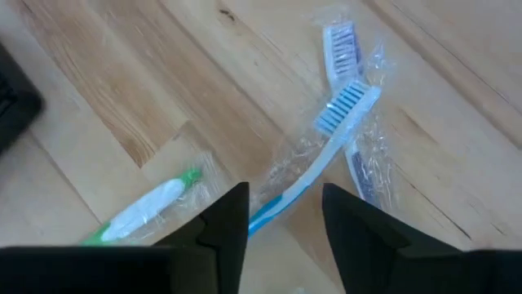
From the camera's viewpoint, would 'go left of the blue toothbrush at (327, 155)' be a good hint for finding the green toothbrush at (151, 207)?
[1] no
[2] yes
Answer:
2
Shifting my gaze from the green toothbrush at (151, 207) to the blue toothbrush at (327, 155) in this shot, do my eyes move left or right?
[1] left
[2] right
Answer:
2
